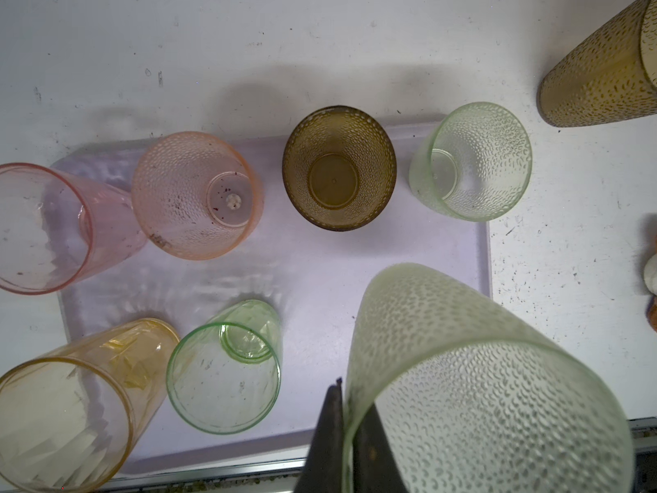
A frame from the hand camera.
Checking: how far is point (244,87) from my camera right now? -> 24.4 cm.
Which of point (318,404) and point (73,184) is at the front, depth-wise? -> Point (73,184).
From this vantage point, how far off is point (626,90)? -> 17.1 cm.
Work out whether point (630,333) or point (47,59) is the more distant one. -> Point (630,333).
how far is it point (244,87) to point (73,184) -> 14.1 cm.
Estimate how far from the lens point (587,325) is. -> 28.0 cm.
Could you tell me how far apart point (318,404) and point (47,59) really are? -> 36.5 cm.
